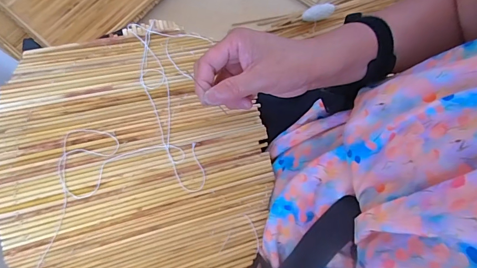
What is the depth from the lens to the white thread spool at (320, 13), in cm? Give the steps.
Edges: (301, 16), (335, 8)
Actual span across the view ≈ 9.0 cm
Apparent span = √((335 - 301)² + (16 - 8)²) = 35 px
Focal length ≈ 340 px
Depth = focal length × actual span / apparent span = 340 × 9.0 / 35 = 87.4 cm
